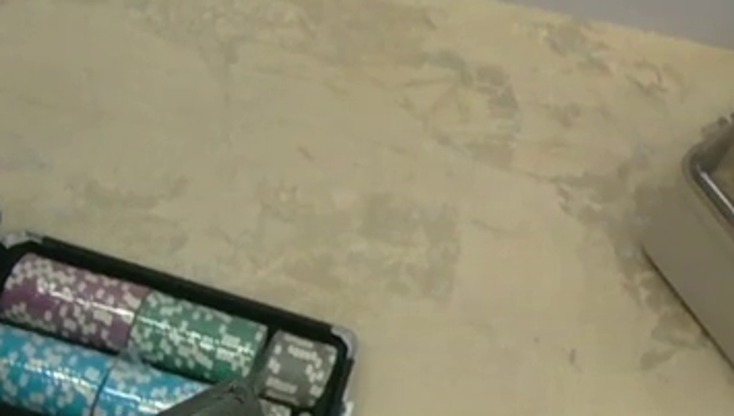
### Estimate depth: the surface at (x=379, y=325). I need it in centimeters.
60.5 cm.

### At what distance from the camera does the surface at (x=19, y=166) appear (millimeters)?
624 mm.

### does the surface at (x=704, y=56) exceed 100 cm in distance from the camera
Nope.

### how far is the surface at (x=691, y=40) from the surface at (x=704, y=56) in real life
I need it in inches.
0.8 in.

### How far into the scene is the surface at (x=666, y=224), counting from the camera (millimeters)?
617 mm.

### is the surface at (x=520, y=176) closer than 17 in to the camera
Nope.

